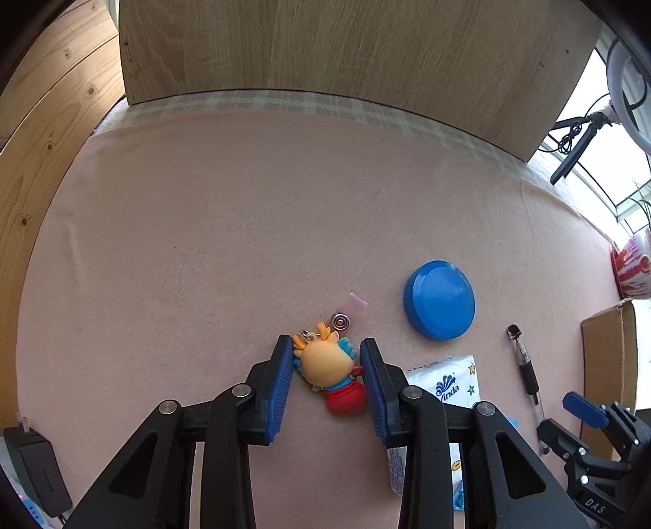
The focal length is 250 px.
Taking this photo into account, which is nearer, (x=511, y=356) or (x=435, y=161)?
(x=511, y=356)

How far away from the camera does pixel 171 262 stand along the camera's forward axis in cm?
12.8

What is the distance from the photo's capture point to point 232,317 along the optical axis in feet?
0.413

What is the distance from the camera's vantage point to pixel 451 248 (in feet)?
0.552

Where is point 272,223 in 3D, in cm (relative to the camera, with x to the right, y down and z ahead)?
(-3.3, -3.2, 14.8)

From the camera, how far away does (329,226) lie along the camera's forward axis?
15.5cm

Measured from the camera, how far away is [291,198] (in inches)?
6.18

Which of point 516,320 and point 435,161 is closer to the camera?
point 516,320

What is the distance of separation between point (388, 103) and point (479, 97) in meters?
0.116

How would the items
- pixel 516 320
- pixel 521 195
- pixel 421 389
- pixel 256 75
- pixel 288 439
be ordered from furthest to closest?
pixel 521 195 > pixel 256 75 > pixel 516 320 > pixel 288 439 > pixel 421 389

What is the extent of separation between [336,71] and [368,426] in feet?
0.972

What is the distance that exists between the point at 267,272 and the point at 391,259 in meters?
0.076

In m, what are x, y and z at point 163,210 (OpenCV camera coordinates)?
(-0.109, -0.044, 0.138)

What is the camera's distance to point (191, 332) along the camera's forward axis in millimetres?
119

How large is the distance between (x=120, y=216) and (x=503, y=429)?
0.759ft

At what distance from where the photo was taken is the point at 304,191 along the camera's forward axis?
0.528ft

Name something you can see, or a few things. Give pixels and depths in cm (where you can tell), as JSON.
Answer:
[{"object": "black adapter", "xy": [37, 468]}, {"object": "wooden panel", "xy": [326, 45]}, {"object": "small cartoon figure keychain", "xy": [332, 372], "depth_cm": 10.7}, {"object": "blue round lid", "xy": [440, 300], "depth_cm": 13.8}]

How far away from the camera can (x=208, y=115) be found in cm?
17.5
